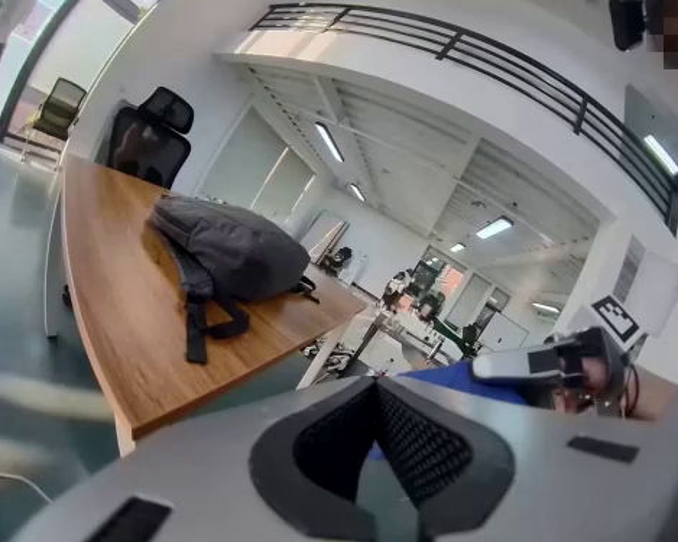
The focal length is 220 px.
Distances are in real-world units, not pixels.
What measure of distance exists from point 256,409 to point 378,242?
15.565ft

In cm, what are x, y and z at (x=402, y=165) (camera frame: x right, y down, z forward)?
(109.5, -189.6, 354.2)

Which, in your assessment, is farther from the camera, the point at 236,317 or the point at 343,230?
the point at 343,230

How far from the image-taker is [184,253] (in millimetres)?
470

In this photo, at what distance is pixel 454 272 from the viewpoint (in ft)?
14.08

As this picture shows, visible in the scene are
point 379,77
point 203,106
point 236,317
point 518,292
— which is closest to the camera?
point 236,317

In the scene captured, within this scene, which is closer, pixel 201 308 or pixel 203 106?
pixel 201 308

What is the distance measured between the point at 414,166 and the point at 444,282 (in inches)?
97.56

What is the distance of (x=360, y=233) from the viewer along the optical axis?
4789mm

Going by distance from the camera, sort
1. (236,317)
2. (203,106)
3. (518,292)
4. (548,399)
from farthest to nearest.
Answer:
(518,292) > (203,106) > (236,317) > (548,399)

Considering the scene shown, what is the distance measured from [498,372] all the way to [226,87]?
463.2 centimetres

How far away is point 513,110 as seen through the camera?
4.058 feet

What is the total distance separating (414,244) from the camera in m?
4.50

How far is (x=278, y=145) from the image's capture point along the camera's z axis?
4.62 meters

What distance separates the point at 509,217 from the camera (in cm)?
286.7

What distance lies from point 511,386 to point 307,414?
18.3 cm

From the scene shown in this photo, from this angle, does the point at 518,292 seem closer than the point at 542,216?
No

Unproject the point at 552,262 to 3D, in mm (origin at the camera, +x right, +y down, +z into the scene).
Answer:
(3900, -150, 2893)

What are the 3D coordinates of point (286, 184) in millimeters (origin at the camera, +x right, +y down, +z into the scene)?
(-1280, -2067, 5048)

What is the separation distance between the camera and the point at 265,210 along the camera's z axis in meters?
4.97

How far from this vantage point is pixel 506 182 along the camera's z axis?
7.319ft

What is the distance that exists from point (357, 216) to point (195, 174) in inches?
131.43

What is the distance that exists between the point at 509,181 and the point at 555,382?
3.10 m
